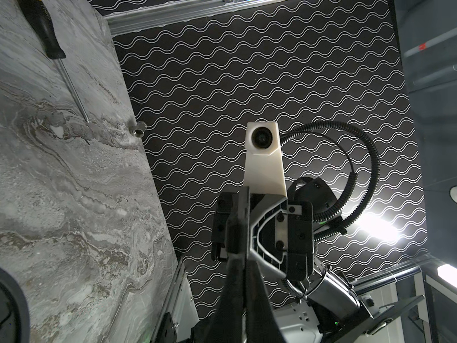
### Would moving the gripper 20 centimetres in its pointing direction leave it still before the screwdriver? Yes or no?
Yes

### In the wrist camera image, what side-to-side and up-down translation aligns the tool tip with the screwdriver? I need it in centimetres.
30.2 centimetres left and 14.3 centimetres up

